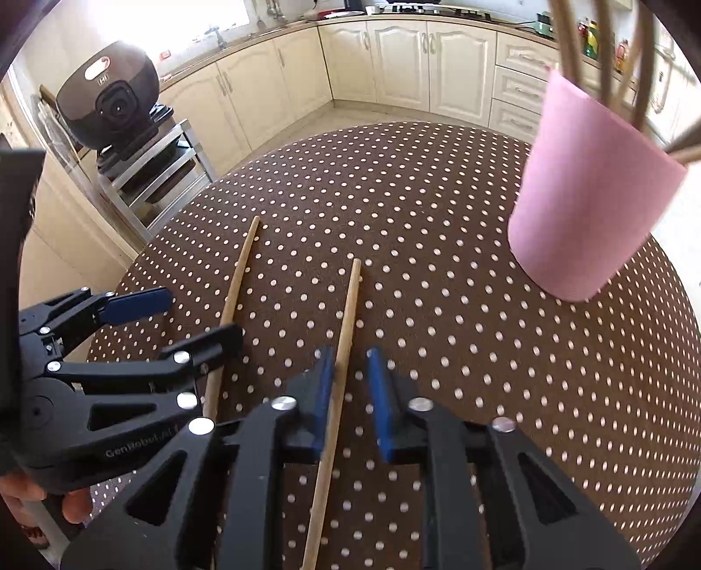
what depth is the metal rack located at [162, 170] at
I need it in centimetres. 57.6 cm
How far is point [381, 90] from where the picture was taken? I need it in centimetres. 149.7 cm
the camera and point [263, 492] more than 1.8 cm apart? yes
